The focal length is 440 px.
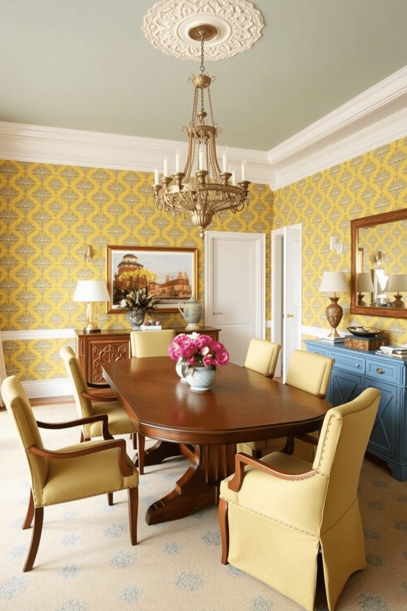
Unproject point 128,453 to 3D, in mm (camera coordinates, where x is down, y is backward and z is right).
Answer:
(1252, -3701, -636)

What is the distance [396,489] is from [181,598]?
1.90 m

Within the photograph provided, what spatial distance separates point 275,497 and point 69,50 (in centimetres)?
341

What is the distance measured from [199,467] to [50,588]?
1.03 metres

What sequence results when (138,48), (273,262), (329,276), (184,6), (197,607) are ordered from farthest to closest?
(273,262) → (329,276) → (138,48) → (184,6) → (197,607)

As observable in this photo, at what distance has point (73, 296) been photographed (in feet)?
17.9

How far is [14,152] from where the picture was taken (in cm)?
514

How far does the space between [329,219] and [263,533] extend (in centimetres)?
390

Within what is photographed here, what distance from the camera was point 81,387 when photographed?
3.06 meters

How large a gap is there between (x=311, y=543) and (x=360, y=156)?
12.9ft

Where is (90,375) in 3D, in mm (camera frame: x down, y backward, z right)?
(803, -5035, -1305)

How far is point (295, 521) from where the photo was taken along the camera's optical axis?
190 cm

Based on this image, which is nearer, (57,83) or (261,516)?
(261,516)

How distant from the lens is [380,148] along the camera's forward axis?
4.31 m

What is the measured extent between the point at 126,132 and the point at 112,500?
4.06 meters

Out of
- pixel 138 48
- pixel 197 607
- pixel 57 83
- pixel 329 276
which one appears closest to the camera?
pixel 197 607

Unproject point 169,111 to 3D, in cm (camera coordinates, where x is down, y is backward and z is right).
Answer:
(-201, -452, -36)

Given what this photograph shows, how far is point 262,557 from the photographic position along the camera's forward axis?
6.74 ft

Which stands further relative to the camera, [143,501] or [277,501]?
[143,501]

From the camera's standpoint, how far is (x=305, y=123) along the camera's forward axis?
15.8 ft

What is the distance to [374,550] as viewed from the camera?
2.39m

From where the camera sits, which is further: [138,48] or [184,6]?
[138,48]

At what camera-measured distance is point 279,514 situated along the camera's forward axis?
1.95m
